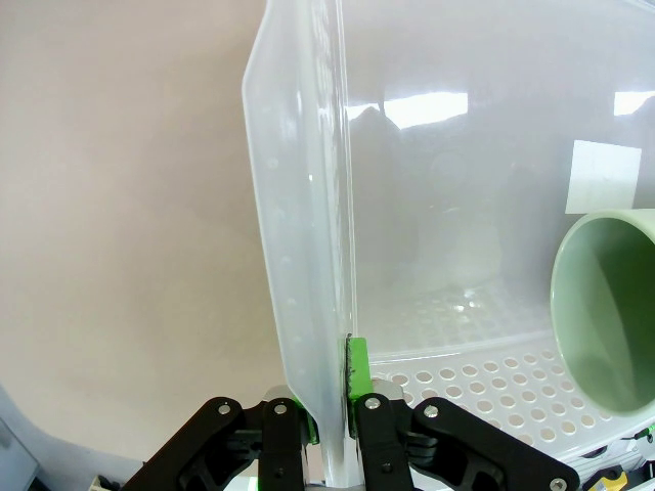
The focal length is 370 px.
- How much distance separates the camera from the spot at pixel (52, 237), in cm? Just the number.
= 19.4
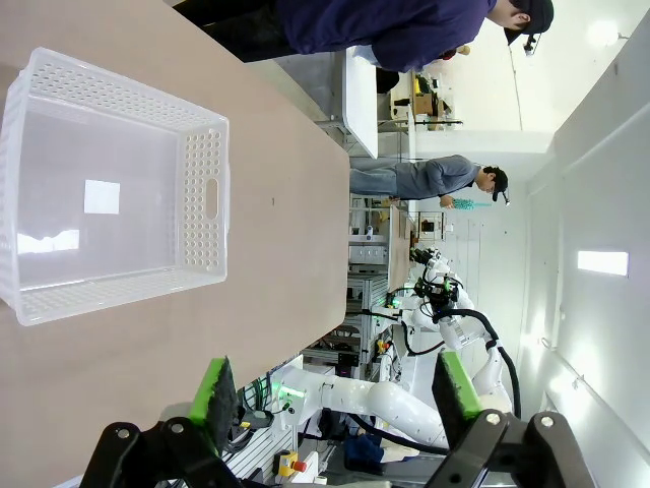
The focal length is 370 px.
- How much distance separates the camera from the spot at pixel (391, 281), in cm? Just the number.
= 261.5
